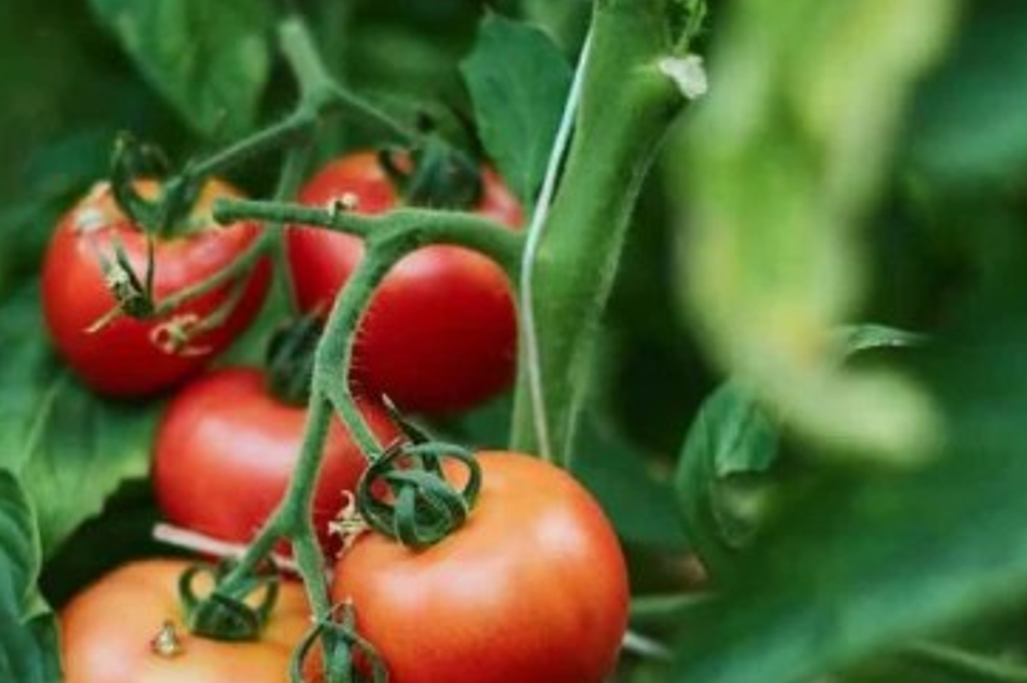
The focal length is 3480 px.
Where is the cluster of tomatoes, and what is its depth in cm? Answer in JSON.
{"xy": [412, 607], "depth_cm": 80.4}
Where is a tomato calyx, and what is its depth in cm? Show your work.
Position in the image: (418, 491)
Edges: (361, 514), (480, 466)
Size in pixels = sqrt((480 - 361)^2 + (514 - 466)^2) = 128 px
Real size ≈ 3.0 cm
Depth = focal length * real size / size in pixels = 3480 * 3.0 / 128 = 81.6 cm
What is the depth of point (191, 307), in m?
0.90
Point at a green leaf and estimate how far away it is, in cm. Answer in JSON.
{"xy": [1025, 449], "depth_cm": 59.5}
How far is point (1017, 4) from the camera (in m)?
0.61
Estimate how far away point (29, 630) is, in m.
0.87
